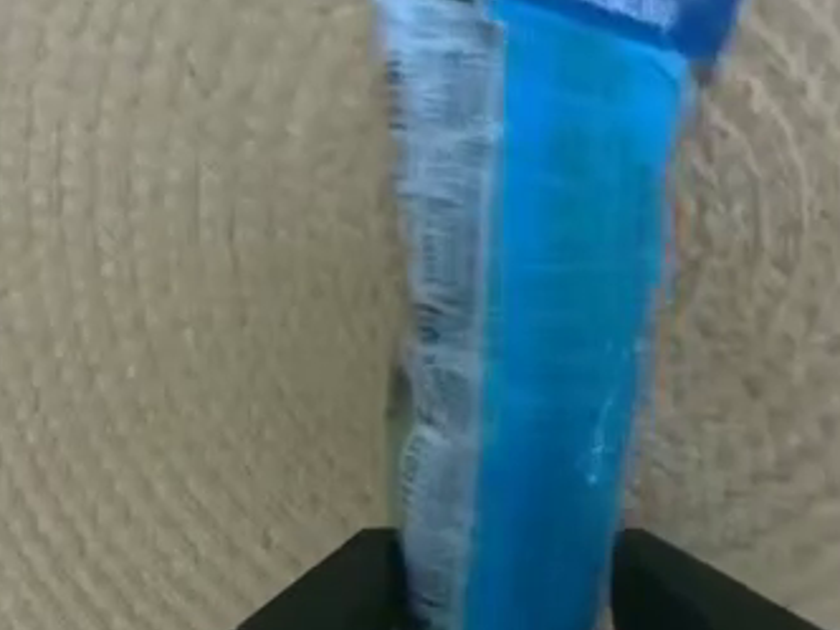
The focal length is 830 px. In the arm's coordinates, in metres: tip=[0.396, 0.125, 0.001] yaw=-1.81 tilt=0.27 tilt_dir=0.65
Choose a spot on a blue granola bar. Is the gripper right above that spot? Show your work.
Blue granola bar: at (562, 390)
Where the gripper would land: (506, 559)
Offset right in the picture ≈ 0.007 m
Offset up in the picture ≈ 0.025 m
Picture right, in the arm's axes = (cos(yaw), sin(yaw)) = (cos(-1.81), sin(-1.81)) = (-0.237, -0.972)
Picture up, in the arm's axes = (-sin(yaw), cos(yaw)) = (0.972, -0.237)
Move = offset right × picture right + offset up × picture up = 0.007 × (-0.237, -0.972) + 0.025 × (0.972, -0.237) = (0.023, -0.013) m
New position = tip + move = (0.396, 0.125) + (0.023, -0.013) = (0.419, 0.112) m
Distance to move = √(0.023² + (-0.013)²) = 0.026 m
Lined up (within 0.02 m)? 0.026 ≥ 0.02, so no
